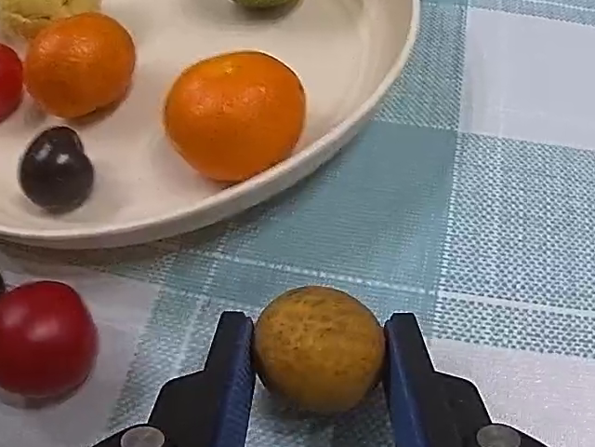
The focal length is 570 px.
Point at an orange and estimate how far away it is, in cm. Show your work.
Position in the image: (234, 110)
Edges: (175, 147), (299, 78)
Apparent span = √((299 - 175)² + (147 - 78)²) = 142 px
Real span ≈ 4.0 cm
Depth = focal length × real span / apparent span = 570 × 4.0 / 142 = 16.1 cm
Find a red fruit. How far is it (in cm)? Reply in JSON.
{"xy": [38, 337], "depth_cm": 12.0}
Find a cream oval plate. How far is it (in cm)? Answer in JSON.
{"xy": [348, 38], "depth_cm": 21.2}
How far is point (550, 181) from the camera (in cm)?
16.8
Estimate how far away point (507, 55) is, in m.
0.21
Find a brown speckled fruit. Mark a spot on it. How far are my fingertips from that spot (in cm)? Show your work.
Where the fingertips would meet: pixel (320, 350), depth ≈ 12.9 cm
Brown speckled fruit: pixel (317, 345), depth ≈ 11.0 cm
Ahead = object depth - fingertip depth = 11.0 - 12.9 = -1.9 cm
Right of the fingertips ≈ -0.1 cm
Down from the fingertips ≈ -0.6 cm
Straight-line distance = √(ahead² + right² + down²) = √((-1.9)² + (-0.1)² + (-0.6)²) = 2.0 cm
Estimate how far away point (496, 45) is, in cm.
21.3
